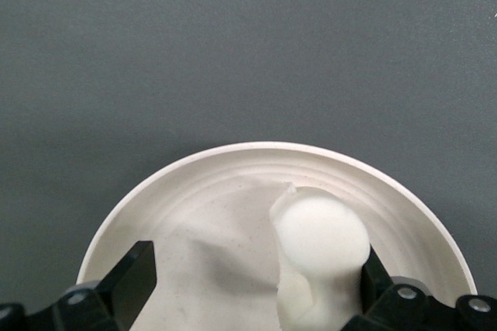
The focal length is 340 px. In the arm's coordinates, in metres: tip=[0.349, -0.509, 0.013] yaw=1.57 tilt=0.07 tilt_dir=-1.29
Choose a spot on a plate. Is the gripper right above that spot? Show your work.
Plate: at (202, 208)
Going straight down, the gripper lands at: (258, 246)
Offset right in the picture ≈ -0.029 m
Offset up in the picture ≈ 0.022 m
Picture right, in the arm's axes = (cos(yaw), sin(yaw)) = (cos(1.57), sin(1.57)) = (0.001, 1.000)
Picture up, in the arm's axes = (-sin(yaw), cos(yaw)) = (-1.000, 0.001)
Move = offset right * picture right + offset up * picture up = -0.029 * (0.001, 1.000) + 0.022 * (-1.000, 0.001) = (-0.022, -0.029) m
Target = tip + move = (0.349, -0.509) + (-0.022, -0.029) = (0.327, -0.538) m
Distance to move = sqrt((-0.022)^2 + (-0.029)^2) = 0.036 m
Lined up (within 0.02 m)? 0.036 >= 0.02, so no
